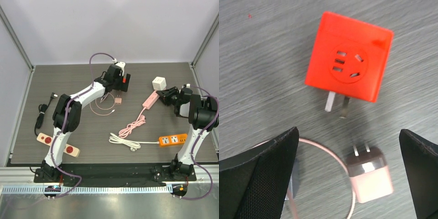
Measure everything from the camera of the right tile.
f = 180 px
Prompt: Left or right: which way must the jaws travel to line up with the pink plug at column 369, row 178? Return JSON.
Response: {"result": "right"}

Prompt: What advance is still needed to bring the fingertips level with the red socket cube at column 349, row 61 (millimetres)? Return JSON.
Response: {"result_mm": 38}

